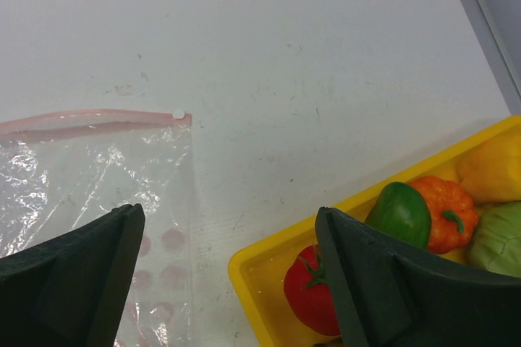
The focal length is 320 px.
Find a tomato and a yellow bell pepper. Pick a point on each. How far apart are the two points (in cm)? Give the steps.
Tomato: at (306, 288), depth ≈ 29.2 cm
Yellow bell pepper: at (500, 169), depth ≈ 31.2 cm
Gap across the image ≈ 23.0 cm
Depth gap = 31.2 - 29.2 = 2.0 cm
Distance = √(gap across the image² + depth gap²) = √(23.0² + 2.0²) = 23.1 cm
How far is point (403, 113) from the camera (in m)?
0.413
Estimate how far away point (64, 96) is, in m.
0.416
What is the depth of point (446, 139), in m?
0.403
